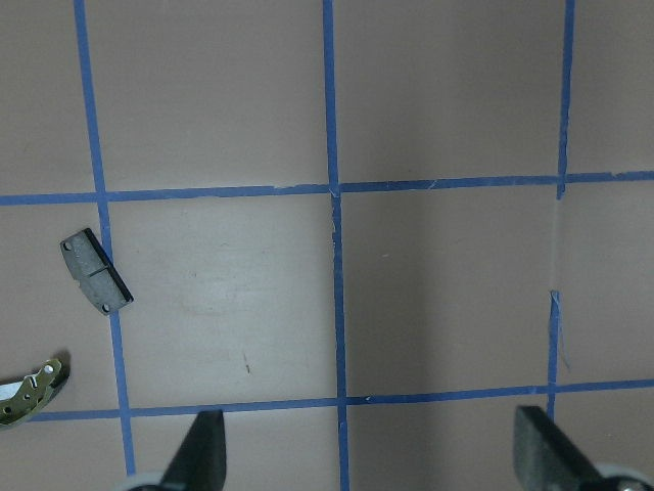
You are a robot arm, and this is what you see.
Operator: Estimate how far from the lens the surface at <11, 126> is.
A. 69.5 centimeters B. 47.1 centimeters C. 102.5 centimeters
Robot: B. 47.1 centimeters
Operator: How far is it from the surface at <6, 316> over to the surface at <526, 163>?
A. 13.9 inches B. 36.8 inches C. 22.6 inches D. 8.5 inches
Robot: C. 22.6 inches
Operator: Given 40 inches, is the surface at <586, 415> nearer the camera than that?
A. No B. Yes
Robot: B. Yes
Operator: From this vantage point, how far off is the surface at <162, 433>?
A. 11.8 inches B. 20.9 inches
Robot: B. 20.9 inches
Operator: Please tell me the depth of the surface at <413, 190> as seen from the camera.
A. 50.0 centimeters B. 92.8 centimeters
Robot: A. 50.0 centimeters
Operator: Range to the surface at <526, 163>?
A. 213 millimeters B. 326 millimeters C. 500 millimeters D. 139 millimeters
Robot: C. 500 millimeters
